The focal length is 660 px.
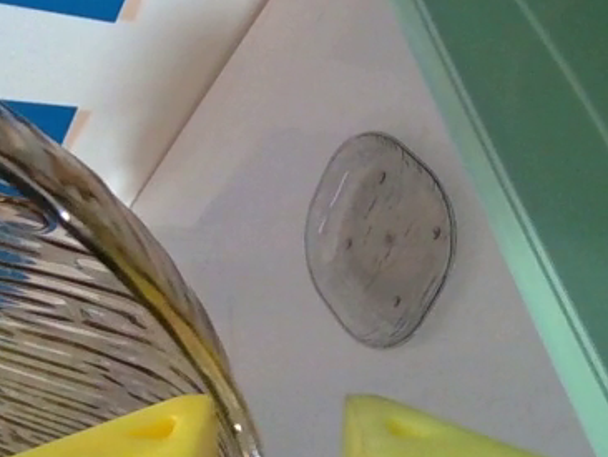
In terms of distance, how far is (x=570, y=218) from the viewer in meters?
0.18

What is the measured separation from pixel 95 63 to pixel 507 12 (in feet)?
1.65

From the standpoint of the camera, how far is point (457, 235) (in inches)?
16.99

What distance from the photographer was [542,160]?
0.610ft

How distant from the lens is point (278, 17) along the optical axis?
598 millimetres

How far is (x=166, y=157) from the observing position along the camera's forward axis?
79.0cm

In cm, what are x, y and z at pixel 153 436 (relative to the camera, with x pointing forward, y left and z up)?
(8.0, 1.8, -2.5)

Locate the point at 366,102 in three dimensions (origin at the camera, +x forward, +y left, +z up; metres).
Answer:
(0.502, -0.048, 0.097)

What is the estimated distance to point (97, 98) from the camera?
67.5 cm

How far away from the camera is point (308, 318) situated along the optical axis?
0.56 metres

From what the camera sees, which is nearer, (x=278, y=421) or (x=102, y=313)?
(x=102, y=313)

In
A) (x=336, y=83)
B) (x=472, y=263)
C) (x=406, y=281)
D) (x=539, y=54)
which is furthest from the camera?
(x=336, y=83)

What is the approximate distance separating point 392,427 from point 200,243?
25.71 inches

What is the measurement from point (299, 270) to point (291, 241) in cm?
2.8

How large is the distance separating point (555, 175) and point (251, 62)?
0.49m

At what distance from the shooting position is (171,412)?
0.09m

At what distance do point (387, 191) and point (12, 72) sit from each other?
380 mm

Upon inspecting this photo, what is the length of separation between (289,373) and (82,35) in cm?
36.3

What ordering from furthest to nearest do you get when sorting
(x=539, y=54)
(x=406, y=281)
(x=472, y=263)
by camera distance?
(x=406, y=281)
(x=472, y=263)
(x=539, y=54)

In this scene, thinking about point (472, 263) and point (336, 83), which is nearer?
point (472, 263)

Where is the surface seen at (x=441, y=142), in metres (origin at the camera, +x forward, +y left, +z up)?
(0.442, -0.092, 0.058)

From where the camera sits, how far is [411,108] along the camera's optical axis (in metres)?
0.46
